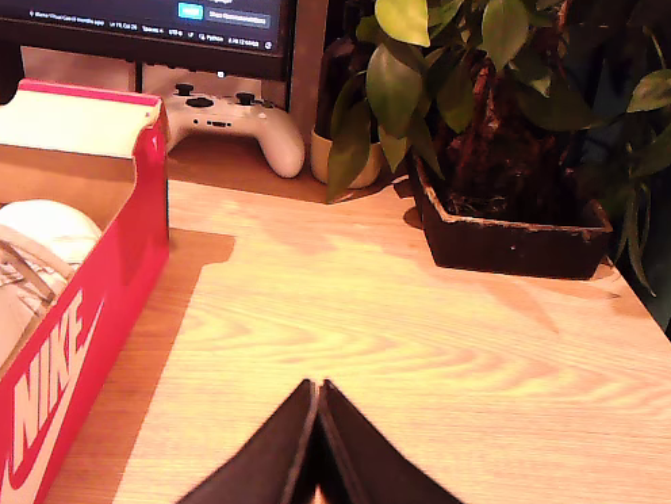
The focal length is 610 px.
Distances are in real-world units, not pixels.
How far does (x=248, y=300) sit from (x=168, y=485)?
144 mm

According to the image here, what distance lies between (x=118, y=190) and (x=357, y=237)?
0.592ft

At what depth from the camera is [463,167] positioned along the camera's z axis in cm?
48.2

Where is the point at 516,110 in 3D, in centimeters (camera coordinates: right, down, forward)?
(12.9, -10.2, 45.2)

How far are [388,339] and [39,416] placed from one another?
202 mm

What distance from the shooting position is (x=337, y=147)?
1.647 ft

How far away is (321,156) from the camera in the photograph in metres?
0.539

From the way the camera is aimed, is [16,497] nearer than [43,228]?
Yes

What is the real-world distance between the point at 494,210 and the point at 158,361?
0.294 m

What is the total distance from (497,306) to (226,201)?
0.230m

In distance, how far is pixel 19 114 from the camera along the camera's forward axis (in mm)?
358

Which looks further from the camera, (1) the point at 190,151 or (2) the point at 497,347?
(1) the point at 190,151

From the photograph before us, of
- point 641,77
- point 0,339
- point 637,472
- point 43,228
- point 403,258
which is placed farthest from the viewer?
point 403,258

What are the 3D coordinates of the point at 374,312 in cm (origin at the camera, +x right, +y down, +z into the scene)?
(2.4, 3.8, 39.1)

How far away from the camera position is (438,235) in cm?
43.9

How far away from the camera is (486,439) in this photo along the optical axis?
0.308 metres

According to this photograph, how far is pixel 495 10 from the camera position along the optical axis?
1.171ft

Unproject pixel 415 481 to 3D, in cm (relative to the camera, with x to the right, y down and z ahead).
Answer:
(1.1, 3.3, 8.8)

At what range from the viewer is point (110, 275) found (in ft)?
0.957

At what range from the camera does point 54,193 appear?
38.4cm

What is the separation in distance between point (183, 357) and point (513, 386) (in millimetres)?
182

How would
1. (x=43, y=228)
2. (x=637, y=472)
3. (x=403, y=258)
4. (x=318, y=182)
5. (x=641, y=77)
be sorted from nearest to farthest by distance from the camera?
1. (x=637, y=472)
2. (x=43, y=228)
3. (x=641, y=77)
4. (x=403, y=258)
5. (x=318, y=182)
